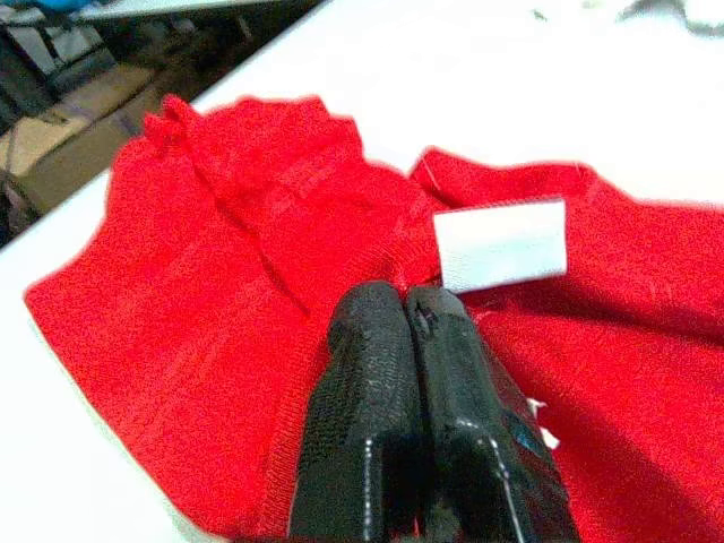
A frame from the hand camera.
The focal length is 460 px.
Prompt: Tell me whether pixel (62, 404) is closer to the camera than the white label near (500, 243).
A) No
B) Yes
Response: A)

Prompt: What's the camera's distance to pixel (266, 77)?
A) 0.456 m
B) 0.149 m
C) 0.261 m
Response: A)

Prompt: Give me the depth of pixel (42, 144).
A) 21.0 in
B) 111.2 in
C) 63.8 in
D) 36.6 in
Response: D)

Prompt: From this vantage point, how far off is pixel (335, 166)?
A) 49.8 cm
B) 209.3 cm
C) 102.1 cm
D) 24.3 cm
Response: D)

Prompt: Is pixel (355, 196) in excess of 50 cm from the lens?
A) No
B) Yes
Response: A)

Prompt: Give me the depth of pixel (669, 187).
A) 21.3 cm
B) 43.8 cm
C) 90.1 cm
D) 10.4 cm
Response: A)

